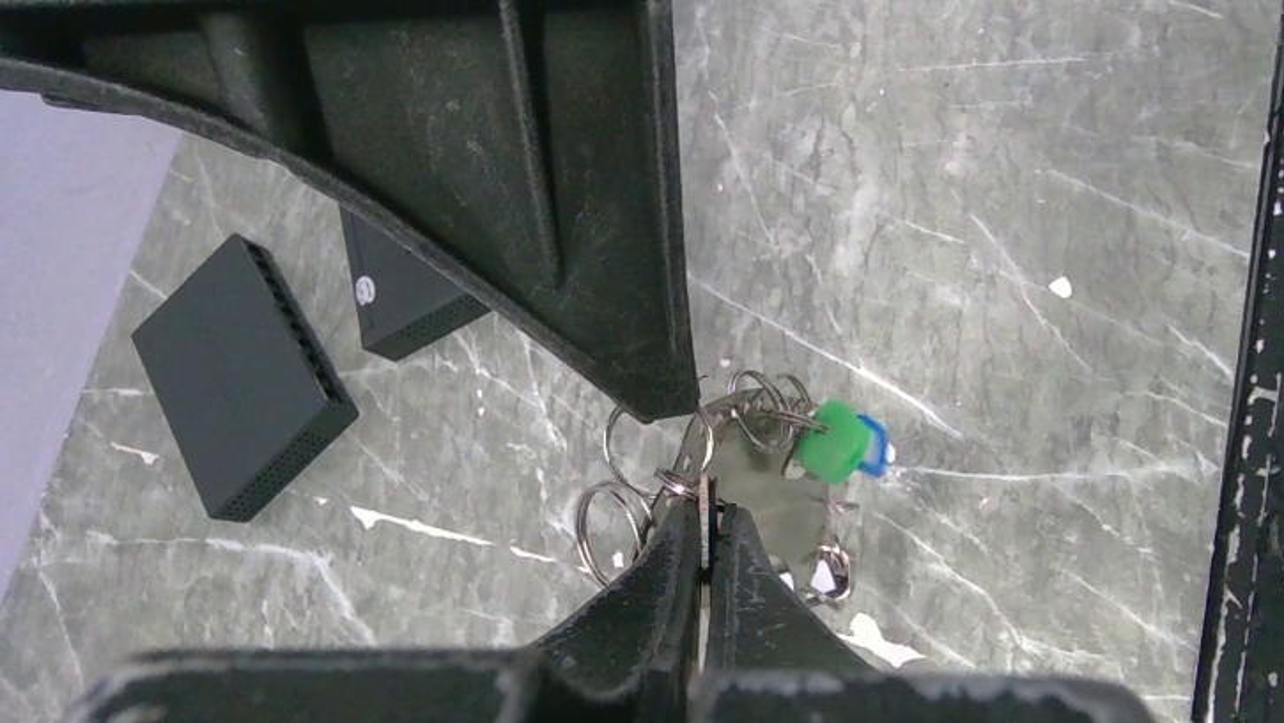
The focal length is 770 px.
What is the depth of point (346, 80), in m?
0.12
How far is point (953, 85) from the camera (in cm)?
38.1
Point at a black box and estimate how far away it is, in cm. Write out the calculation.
Location: (252, 397)
Opposite edges: (167, 420), (313, 336)
Size in the image = sqrt((313 - 167)**2 + (420 - 336)**2) = 168 px
Physical size ~ 10.5 cm
Depth = focal length * physical size / size in the image = 770 * 10.5 / 168 = 48.1 cm
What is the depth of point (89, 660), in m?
0.48
